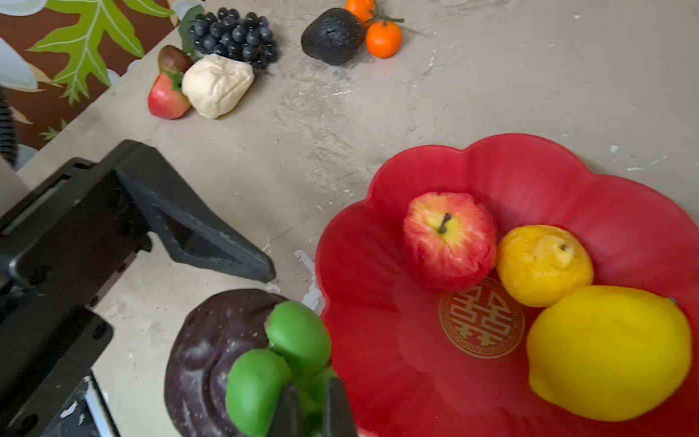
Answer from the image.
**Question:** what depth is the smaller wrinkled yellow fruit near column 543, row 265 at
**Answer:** The camera is 9.7 inches from the smaller wrinkled yellow fruit near column 543, row 265.

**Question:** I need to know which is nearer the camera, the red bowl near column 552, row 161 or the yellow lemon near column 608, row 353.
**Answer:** The yellow lemon, I think.

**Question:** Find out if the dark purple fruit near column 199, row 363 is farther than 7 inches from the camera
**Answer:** No.

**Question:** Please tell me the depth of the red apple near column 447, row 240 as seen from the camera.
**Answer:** Depth: 9.7 inches.

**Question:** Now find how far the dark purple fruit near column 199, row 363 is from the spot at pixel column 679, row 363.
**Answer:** Close to 9.6 inches.

